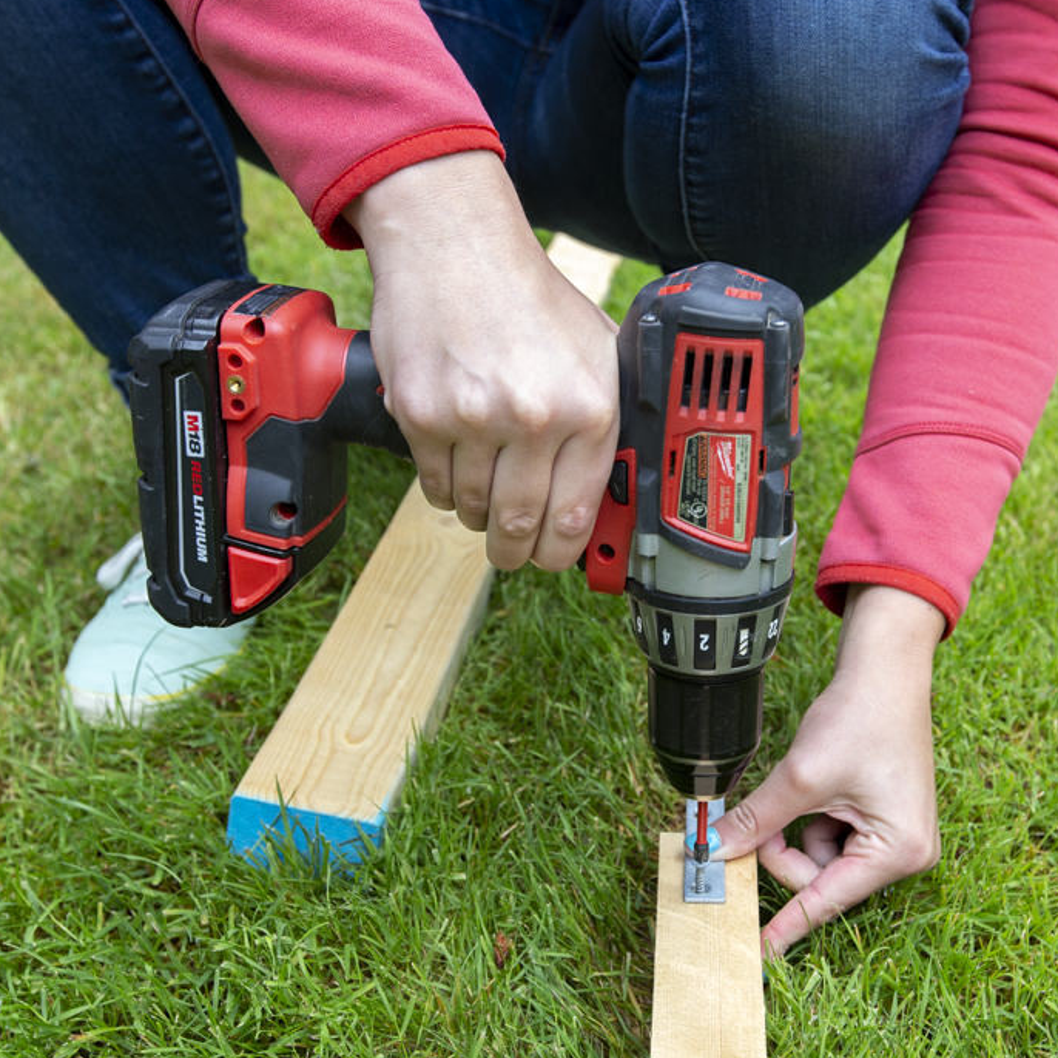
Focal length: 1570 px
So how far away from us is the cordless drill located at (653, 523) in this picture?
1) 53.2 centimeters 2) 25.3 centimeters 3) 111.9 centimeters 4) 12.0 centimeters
1
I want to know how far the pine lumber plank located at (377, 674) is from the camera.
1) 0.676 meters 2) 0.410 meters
1
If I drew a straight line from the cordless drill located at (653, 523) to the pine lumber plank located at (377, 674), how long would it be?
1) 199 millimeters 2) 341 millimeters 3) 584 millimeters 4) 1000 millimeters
1
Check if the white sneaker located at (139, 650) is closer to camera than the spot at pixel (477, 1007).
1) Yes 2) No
2
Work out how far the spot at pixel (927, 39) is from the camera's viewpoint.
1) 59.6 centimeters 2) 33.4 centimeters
1
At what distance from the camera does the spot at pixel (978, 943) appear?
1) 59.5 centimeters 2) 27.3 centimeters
1
